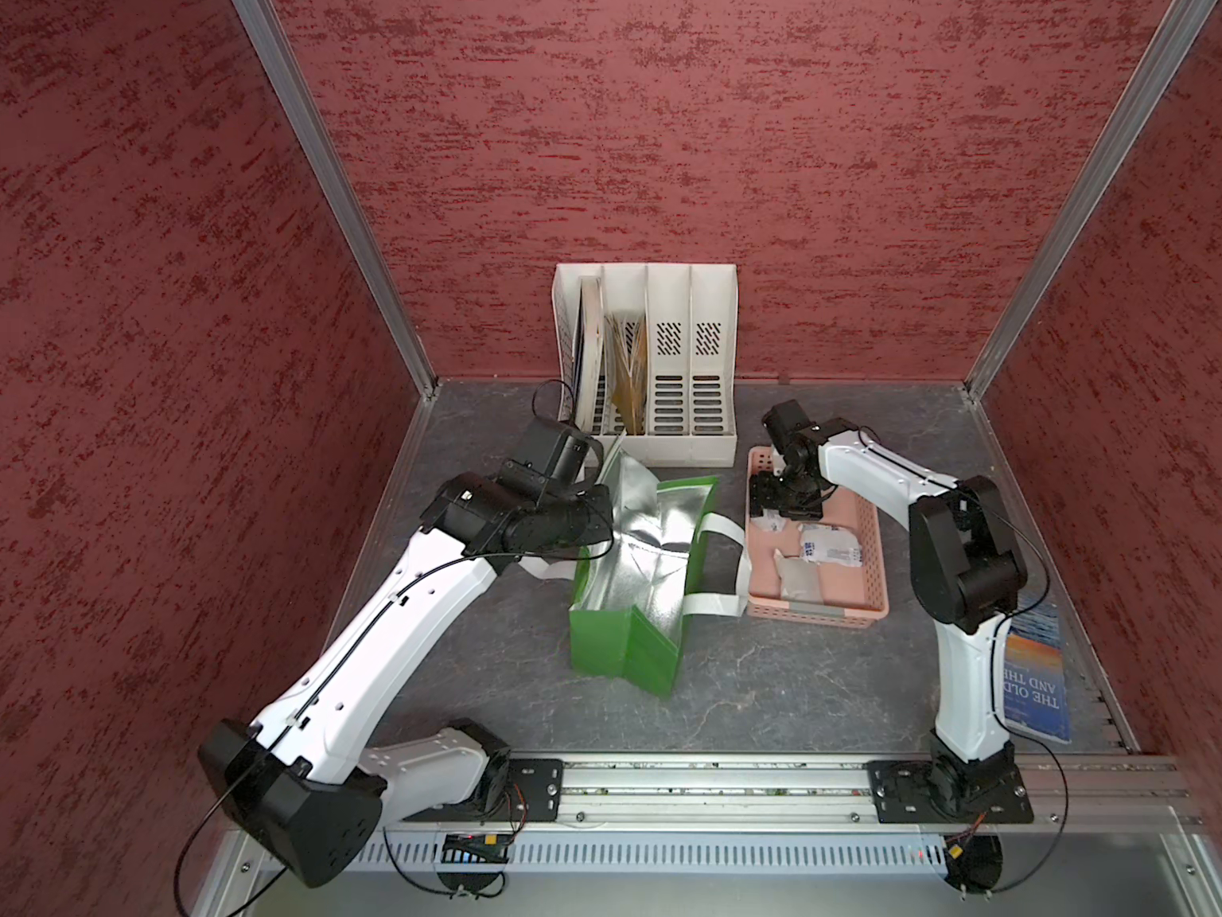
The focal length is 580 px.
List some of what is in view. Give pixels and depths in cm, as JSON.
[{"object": "white folder in organizer", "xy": [590, 363], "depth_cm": 100.0}]
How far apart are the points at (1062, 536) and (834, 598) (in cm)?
44.0
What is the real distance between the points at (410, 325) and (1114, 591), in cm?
130.6
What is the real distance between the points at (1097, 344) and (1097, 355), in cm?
1.8
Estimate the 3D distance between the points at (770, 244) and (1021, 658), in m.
0.775
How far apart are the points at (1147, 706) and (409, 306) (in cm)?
138.6
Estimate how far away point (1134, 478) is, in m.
0.852
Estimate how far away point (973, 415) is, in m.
1.224
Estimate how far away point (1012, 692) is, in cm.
82.9
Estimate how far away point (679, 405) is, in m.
1.193
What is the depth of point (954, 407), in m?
1.202
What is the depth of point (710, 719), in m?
0.816
